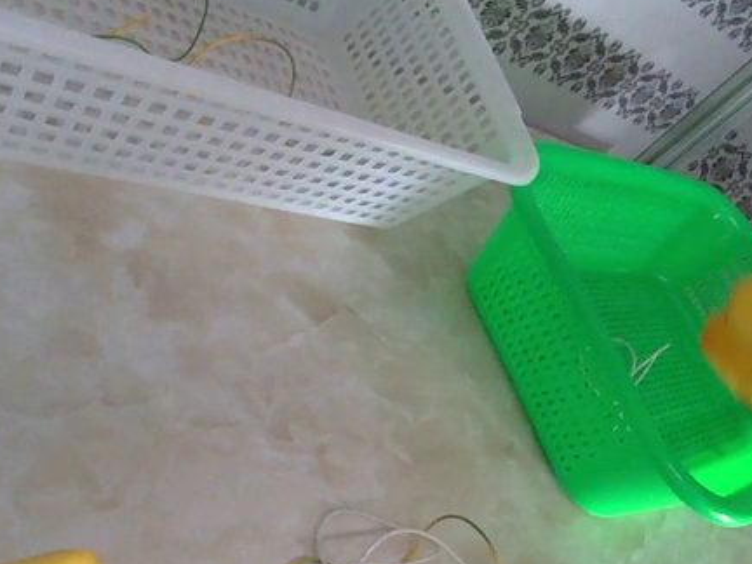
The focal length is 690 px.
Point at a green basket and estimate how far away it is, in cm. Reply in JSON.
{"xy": [603, 274], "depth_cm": 61.6}
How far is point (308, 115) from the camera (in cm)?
29.0
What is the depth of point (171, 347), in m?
0.314
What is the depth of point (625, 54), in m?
0.705
